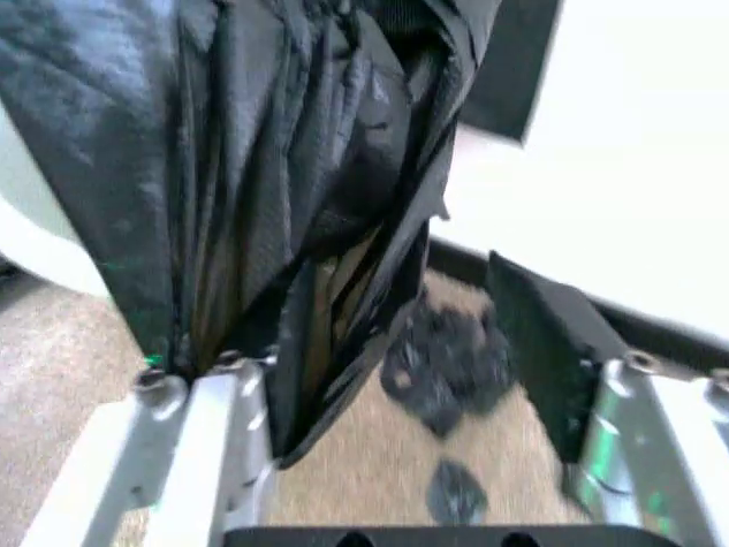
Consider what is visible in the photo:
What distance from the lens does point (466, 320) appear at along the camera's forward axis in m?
0.565

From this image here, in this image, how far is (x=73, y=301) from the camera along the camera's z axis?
0.581 m

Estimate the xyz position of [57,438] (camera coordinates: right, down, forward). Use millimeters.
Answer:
(-388, 156, 465)

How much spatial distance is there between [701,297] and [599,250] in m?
0.122

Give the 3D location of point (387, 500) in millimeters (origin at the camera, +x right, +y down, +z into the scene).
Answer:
(26, 196, 431)

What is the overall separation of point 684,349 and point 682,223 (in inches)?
6.08

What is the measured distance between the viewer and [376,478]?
1.457 feet

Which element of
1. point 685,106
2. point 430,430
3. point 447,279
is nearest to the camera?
point 685,106

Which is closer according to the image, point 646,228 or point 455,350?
point 646,228

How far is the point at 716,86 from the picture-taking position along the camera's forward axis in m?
0.355

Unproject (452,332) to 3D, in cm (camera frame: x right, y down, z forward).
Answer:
(12.9, 6.5, 55.6)

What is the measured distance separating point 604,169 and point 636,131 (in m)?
0.041

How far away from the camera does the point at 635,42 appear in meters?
0.362

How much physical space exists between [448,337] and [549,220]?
181mm

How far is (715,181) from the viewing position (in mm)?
391

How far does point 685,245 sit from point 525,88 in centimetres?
23.9

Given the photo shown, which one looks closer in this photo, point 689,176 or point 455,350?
point 689,176

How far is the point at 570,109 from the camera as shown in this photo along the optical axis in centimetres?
41.3

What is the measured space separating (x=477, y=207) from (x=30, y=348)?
0.659 metres

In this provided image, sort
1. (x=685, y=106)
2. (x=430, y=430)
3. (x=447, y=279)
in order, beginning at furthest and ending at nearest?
1. (x=447, y=279)
2. (x=430, y=430)
3. (x=685, y=106)

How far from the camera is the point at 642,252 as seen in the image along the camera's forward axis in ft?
1.495

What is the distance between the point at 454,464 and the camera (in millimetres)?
454

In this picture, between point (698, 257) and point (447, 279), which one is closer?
point (698, 257)
